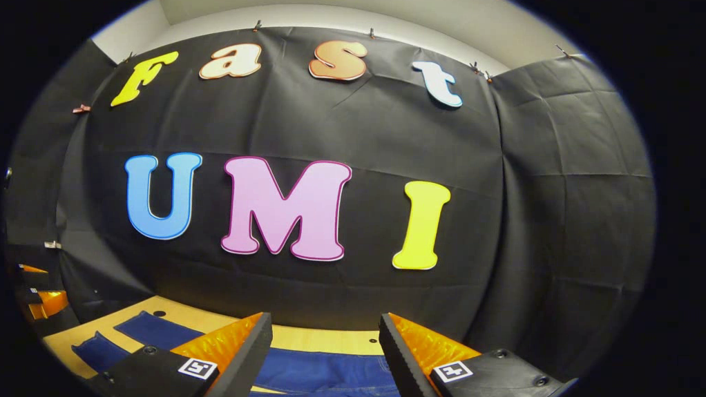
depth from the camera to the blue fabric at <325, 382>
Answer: It's roughly 0.350 metres from the lens.
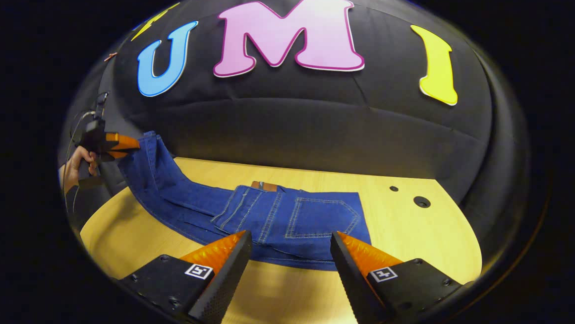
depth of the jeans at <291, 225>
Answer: It's roughly 0.266 metres from the lens.
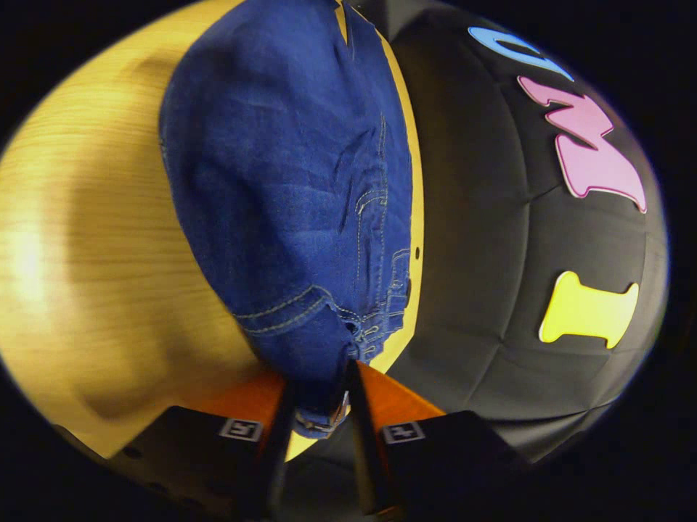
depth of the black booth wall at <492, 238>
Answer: It's roughly 0.414 metres from the lens.
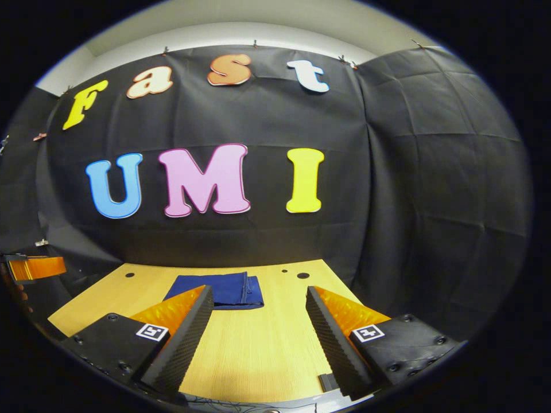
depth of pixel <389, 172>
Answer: It's roughly 0.765 metres from the lens.
